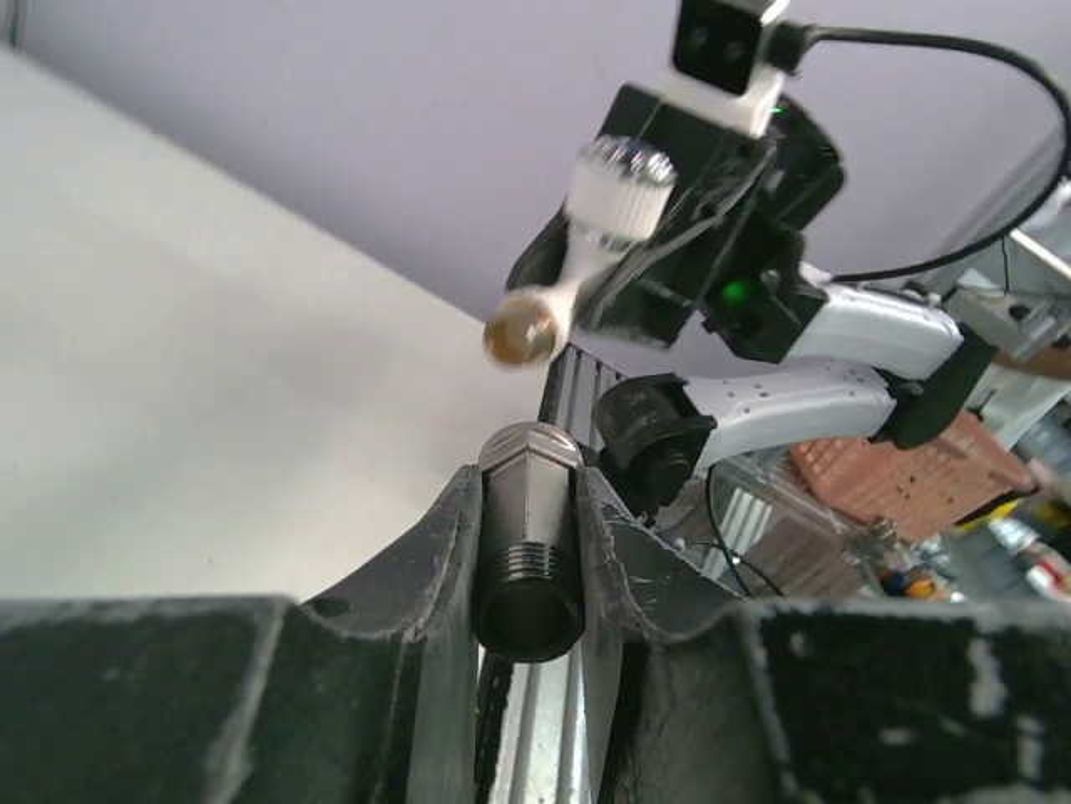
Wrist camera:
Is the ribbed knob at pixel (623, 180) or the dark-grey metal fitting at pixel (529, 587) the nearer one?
The dark-grey metal fitting.
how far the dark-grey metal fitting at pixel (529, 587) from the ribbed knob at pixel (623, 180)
6.7 inches.
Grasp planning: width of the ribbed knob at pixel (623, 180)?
1.4 inches.
